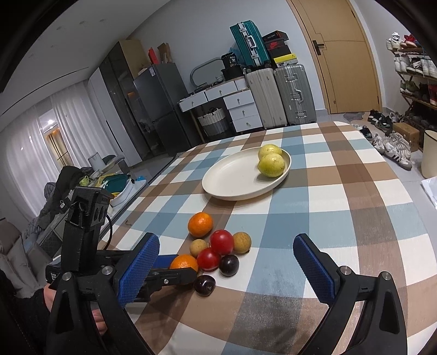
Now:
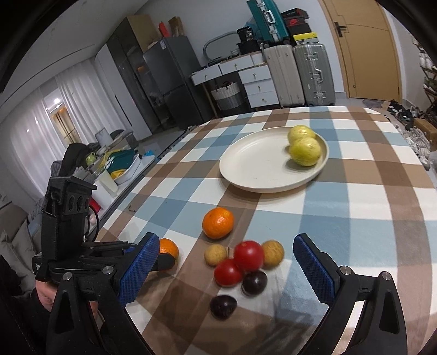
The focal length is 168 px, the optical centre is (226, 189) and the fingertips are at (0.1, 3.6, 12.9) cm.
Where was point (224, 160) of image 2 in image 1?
[206, 178]
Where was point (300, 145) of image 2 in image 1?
[266, 160]
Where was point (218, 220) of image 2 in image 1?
[199, 220]
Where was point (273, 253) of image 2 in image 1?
[241, 240]
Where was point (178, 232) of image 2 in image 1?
[169, 236]
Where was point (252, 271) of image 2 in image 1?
[225, 254]
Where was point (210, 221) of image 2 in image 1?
[194, 222]
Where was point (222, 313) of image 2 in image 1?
[203, 290]
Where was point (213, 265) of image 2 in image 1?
[196, 255]
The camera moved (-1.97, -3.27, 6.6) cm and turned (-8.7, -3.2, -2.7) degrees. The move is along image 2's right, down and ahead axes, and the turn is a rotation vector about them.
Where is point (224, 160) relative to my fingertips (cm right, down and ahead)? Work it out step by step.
Same point in image 1: (206, 178)
Lens distortion: small
With the camera's turn undone = (206, 178) rotated by (8.7, 3.2, 2.7) degrees = (216, 151)
Disparity in y = 151 - 160 = -9 px, too small to triangulate
Depth by eye ~ 35.7 cm
Right of the camera = (x - centre x) * depth / focal length = (224 - 226) * 35.7 / 168 = -0.4 cm
Down from the camera = (y - centre y) * depth / focal length = (160 - 189) * 35.7 / 168 = -6.2 cm
Offset = (right, down, depth) - fingertips = (-0.4, -6.2, 35.7) - (0.1, 3.6, 12.9) = (-0.5, -9.8, 22.8) cm
Between the fingers? no
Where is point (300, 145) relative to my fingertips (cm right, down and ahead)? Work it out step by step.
Same point in image 1: (266, 160)
Lens distortion: too large to triangulate
Depth by eye ~ 26.0 cm
Right of the camera ~ 12.7 cm
Down from the camera ~ -7.4 cm
Offset = (right, down, depth) - fingertips = (12.7, -7.4, 26.0) - (0.1, 3.6, 12.9) = (12.6, -11.0, 13.1) cm
Between the fingers? no
